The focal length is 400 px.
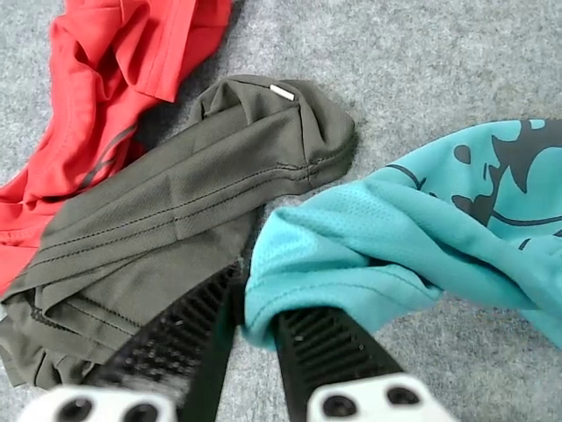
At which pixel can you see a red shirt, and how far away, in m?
(113,79), 0.241 m

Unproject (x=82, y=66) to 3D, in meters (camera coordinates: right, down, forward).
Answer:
(-0.106, -0.079, 0.226)

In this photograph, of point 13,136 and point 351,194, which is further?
point 13,136

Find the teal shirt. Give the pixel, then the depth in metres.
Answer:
(421,237), 0.127 metres

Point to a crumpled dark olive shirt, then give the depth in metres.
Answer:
[176, 211], 0.217 metres

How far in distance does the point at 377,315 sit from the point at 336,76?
172 millimetres

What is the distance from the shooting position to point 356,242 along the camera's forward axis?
0.120 meters

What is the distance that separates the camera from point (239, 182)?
0.228 m

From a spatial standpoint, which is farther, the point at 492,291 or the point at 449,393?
the point at 449,393

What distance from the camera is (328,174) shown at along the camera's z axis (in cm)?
23.4

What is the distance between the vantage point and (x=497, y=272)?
0.469 feet

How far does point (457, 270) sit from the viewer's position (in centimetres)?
13.4

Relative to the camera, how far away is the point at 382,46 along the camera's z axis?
0.795ft

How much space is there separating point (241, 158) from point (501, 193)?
12.9 cm

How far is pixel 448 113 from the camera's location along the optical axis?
229 mm

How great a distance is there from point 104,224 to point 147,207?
23 mm

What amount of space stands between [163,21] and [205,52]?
1.16 inches

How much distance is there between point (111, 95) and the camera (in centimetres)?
24.0

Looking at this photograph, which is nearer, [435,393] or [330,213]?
[330,213]

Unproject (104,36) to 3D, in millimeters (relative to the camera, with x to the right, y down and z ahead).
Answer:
(-93, -95, 223)
